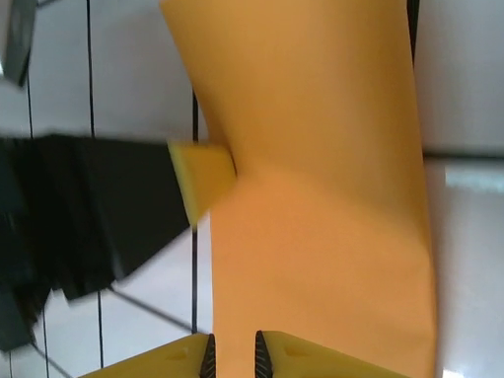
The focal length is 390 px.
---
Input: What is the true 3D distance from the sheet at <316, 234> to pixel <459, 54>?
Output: approx. 7.7 cm
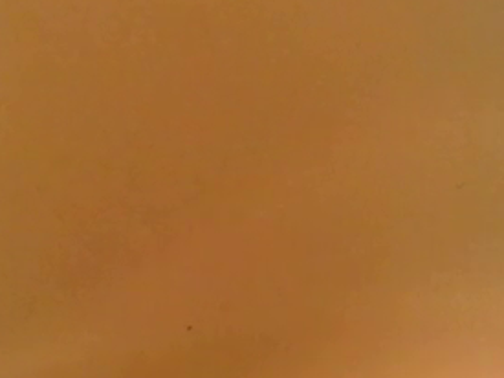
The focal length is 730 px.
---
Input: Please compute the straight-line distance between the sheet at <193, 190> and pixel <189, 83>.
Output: approx. 1.3 cm
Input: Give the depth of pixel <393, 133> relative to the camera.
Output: approx. 9.0 cm
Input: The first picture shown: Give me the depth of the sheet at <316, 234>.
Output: approx. 15.7 cm
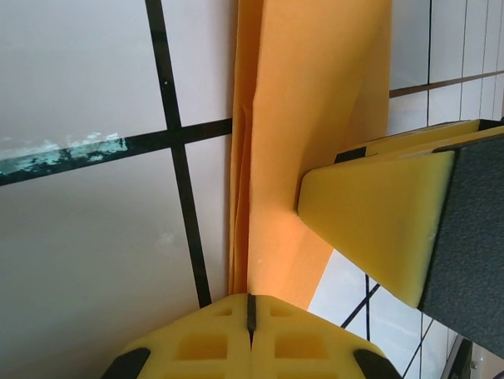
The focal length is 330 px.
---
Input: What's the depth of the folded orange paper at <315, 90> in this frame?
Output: approx. 10.0 cm
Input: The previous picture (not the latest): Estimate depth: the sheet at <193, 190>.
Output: approx. 9.0 cm
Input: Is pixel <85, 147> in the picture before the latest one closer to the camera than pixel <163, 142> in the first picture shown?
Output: yes
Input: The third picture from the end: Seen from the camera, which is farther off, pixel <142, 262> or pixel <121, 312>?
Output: pixel <121, 312>
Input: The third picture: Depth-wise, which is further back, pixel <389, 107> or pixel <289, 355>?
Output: pixel <389, 107>
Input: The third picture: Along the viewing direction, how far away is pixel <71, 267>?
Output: approx. 6.1 cm
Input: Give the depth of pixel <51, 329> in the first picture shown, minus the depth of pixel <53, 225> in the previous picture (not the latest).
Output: 24.1 cm
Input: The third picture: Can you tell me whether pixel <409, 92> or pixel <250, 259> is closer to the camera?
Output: pixel <250, 259>
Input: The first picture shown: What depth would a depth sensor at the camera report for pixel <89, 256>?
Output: approx. 14.5 cm
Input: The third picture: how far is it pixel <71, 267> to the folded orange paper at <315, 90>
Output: approx. 8.0 cm
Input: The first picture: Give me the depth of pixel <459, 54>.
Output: approx. 12.3 cm
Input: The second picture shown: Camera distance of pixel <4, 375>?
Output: approx. 9.2 cm
